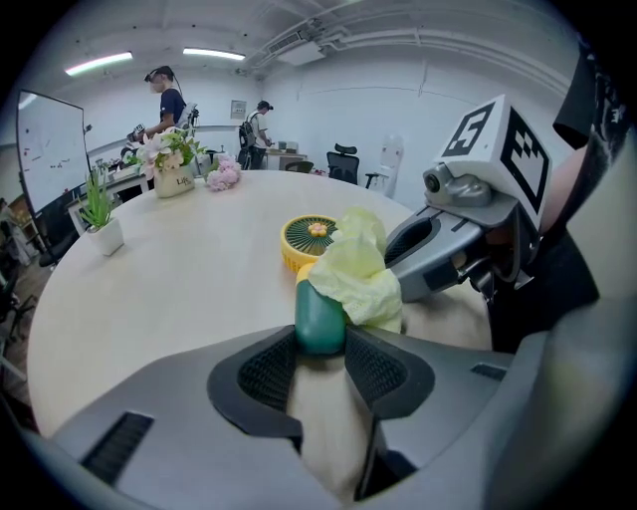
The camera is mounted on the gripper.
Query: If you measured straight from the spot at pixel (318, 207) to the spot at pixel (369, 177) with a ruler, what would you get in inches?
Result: 82.9
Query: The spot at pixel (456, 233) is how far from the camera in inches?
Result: 3.2
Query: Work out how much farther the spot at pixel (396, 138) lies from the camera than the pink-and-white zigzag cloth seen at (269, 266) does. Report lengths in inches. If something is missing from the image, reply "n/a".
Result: n/a
